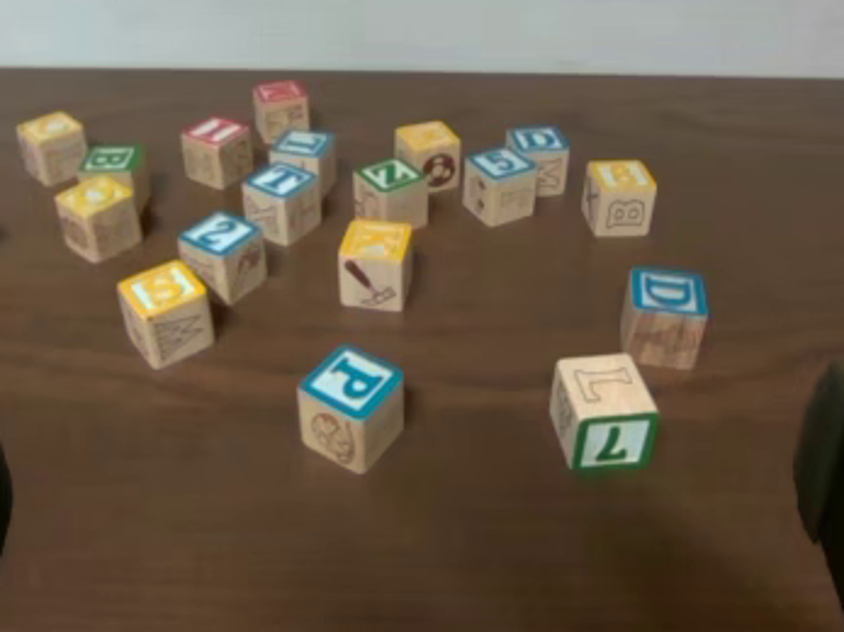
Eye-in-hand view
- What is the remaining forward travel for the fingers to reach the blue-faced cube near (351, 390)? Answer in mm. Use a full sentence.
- Along the tool axis, the blue-faced cube near (351, 390) sits beyond the tool tip by 162 millimeters.
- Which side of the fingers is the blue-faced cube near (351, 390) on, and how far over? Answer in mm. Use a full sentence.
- The side-to-side move that centers the gripper on the blue-faced cube near (351, 390) is 17 millimeters to the left.
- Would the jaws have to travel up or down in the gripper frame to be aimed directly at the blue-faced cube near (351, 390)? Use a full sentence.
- In the gripper frame, the vertical direction toward the blue-faced cube near (351, 390) is down.
